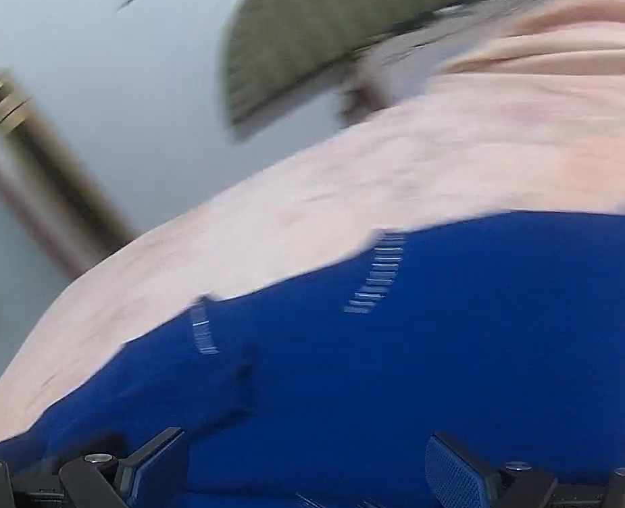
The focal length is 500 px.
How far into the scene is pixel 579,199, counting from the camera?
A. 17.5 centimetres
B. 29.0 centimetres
B.
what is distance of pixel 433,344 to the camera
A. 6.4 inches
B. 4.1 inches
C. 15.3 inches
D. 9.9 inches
D.
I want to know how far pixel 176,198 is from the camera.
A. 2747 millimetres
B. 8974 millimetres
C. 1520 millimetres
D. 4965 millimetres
C.
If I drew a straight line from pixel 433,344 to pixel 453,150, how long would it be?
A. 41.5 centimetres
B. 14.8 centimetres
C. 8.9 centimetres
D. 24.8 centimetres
D.
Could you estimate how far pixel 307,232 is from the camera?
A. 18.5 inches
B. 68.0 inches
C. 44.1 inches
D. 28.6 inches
A.
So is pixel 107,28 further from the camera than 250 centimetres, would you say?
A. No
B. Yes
A.
